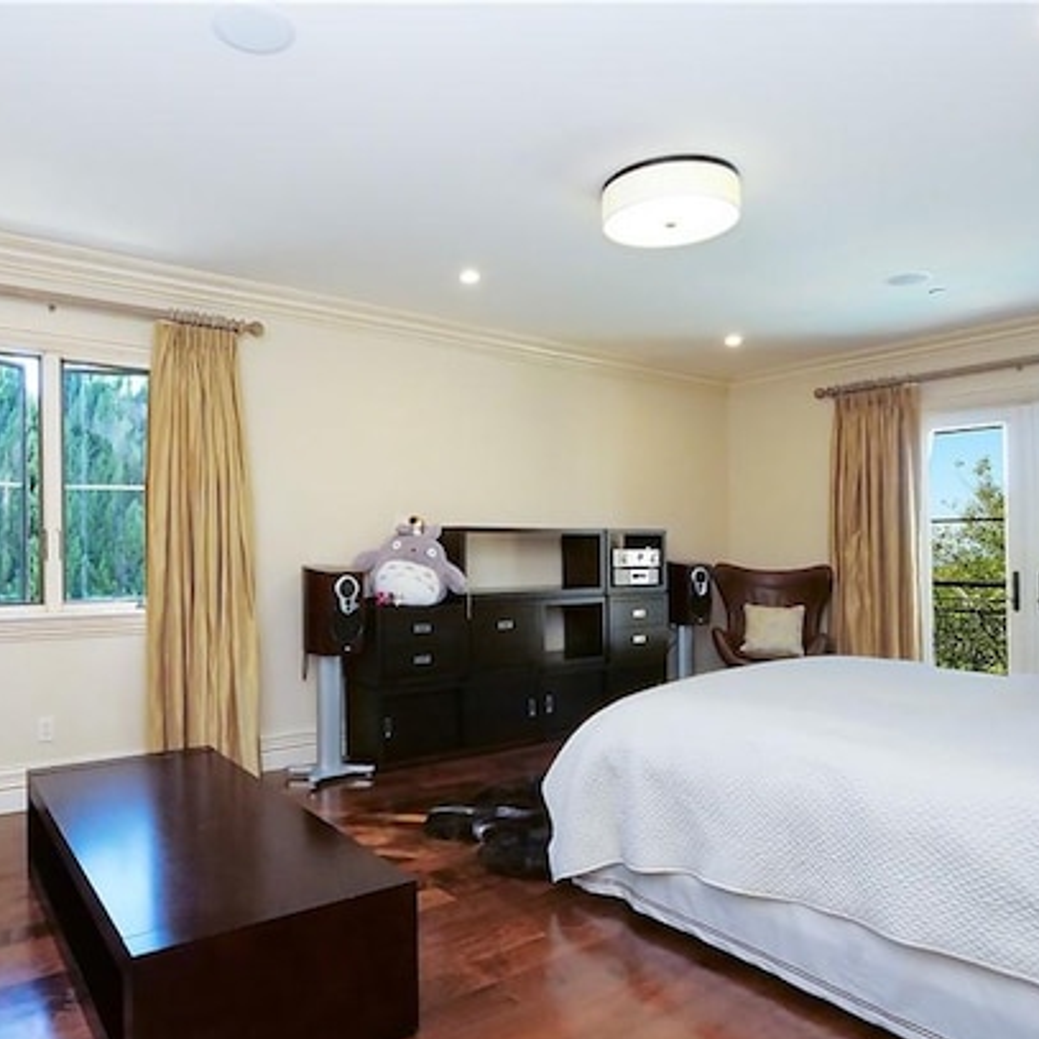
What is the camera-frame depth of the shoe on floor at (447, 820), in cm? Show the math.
Opposite edges: (424, 820), (476, 820)
Actual size across the line of sight ≈ 21.8 cm
Apparent size = 476 - 424 = 52 px
Focal length ≈ 790 px
Depth = focal length * actual size / apparent size = 790 * 21.8 / 52 = 331.2 cm
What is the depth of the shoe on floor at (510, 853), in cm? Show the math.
Opposite edges: (479, 850), (549, 850)
Actual size across the line of sight ≈ 25.9 cm
Apparent size = 549 - 479 = 70 px
Depth = focal length * actual size / apparent size = 790 * 25.9 / 70 = 292.3 cm
